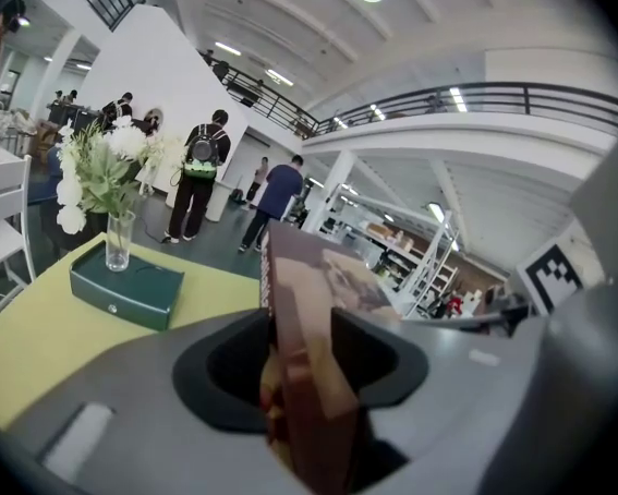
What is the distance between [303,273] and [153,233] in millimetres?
2285

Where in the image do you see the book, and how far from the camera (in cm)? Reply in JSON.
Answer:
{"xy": [311, 338], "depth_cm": 11.5}

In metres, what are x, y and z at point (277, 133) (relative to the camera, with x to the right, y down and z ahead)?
(-0.870, -3.236, 3.946)

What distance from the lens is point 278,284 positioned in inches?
5.29

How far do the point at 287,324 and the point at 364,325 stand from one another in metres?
0.061

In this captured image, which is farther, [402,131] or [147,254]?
[402,131]

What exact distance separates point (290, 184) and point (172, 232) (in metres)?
1.721

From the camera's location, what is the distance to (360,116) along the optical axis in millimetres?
3331

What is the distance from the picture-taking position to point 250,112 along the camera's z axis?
334.0cm

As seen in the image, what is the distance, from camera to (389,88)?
3.662 metres

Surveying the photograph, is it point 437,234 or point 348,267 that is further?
point 437,234

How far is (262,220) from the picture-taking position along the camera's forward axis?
7.867 ft

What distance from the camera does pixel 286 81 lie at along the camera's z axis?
191.00 inches

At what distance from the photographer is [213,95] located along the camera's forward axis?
1.937 meters

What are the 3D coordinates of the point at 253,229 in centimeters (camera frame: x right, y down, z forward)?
(-85.4, -27.0, 241.6)

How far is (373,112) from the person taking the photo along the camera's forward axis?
2.594 meters

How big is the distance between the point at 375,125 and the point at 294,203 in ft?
15.239

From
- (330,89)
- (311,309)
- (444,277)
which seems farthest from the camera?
(444,277)
